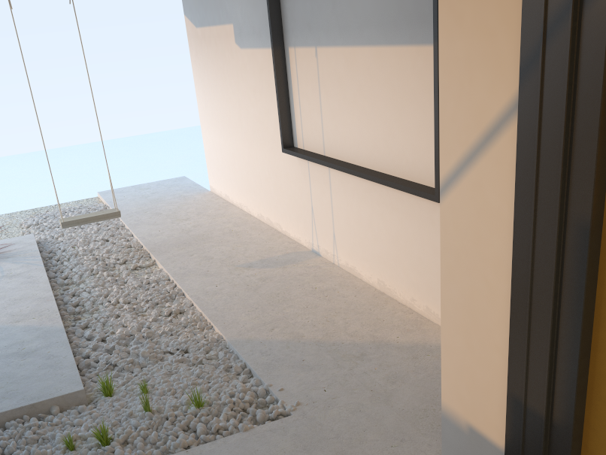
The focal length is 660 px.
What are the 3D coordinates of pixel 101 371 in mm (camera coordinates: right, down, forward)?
(-1110, 788, 3578)

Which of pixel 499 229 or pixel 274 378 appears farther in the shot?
pixel 274 378

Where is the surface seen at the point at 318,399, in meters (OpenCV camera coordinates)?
(0.07, 0.81, 3.06)

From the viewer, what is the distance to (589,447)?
1.64 meters

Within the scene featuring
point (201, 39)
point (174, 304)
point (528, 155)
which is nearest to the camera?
point (528, 155)

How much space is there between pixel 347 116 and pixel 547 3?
8.90 ft

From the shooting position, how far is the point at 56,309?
14.1ft

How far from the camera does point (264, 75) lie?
533cm

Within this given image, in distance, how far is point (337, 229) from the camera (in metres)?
4.67

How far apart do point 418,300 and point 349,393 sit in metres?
0.97

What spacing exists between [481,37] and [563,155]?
426mm

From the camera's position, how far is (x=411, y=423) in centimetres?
280

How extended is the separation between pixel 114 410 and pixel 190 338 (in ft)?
2.65

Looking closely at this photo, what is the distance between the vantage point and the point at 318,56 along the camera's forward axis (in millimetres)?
4386

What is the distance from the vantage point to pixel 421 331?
3.65 metres

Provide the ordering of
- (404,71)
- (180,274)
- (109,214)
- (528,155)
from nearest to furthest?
(528,155) → (404,71) → (180,274) → (109,214)

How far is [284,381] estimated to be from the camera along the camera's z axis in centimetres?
325

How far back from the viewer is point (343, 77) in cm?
413

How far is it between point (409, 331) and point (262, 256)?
5.80 ft

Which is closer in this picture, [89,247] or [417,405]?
[417,405]

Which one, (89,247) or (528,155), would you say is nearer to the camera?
(528,155)

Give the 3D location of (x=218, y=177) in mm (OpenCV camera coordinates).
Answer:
(-885, -511, 7051)

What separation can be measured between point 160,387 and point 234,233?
2578 mm
